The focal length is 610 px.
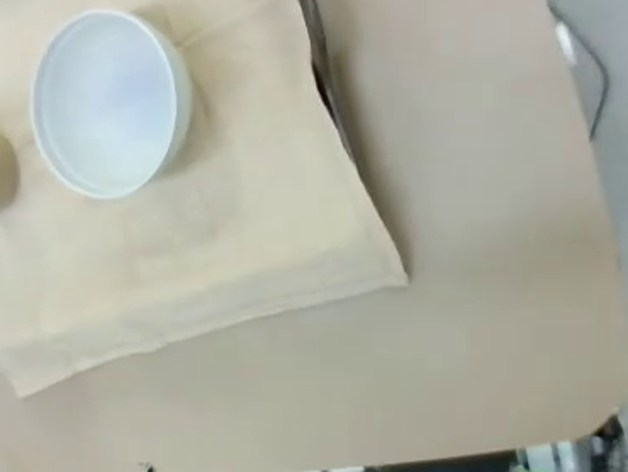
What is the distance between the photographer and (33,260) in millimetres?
466

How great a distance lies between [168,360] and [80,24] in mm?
253

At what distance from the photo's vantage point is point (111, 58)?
38.6 centimetres

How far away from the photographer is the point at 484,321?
0.36 metres

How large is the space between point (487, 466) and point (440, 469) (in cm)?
4.6

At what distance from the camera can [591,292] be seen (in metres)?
0.33

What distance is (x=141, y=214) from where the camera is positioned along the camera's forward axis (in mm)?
416

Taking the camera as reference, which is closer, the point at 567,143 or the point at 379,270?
the point at 567,143

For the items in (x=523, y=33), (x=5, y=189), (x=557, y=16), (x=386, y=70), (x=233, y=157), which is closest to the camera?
(x=523, y=33)

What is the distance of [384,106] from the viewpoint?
350mm

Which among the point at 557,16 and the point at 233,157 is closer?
the point at 233,157

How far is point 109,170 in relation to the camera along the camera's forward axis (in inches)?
14.98

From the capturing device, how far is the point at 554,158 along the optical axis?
322 mm

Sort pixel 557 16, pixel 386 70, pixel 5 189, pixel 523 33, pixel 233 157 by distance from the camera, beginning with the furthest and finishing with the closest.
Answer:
pixel 557 16, pixel 5 189, pixel 233 157, pixel 386 70, pixel 523 33

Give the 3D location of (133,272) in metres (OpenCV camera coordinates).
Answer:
(-0.128, 0.024, 0.425)

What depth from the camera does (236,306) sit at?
0.41 metres

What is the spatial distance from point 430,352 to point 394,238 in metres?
0.07

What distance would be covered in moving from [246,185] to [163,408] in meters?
0.21

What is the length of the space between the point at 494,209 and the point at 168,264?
216mm

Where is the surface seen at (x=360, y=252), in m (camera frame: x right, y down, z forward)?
(0.027, 0.009, 0.356)

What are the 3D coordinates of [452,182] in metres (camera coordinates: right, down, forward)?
(0.079, -0.031, 0.346)

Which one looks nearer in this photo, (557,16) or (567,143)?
(567,143)

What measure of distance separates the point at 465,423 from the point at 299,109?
0.731 feet
